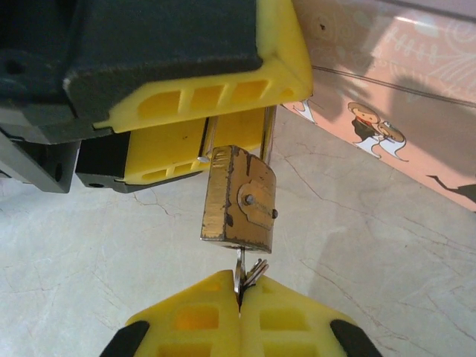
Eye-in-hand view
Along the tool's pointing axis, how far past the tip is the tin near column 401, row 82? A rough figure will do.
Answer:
2 centimeters.
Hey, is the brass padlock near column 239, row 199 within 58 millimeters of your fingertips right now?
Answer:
Yes.
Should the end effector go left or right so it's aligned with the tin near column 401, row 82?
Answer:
Right.
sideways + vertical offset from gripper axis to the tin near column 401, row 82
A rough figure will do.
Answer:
Right 5 centimeters, up 6 centimeters.
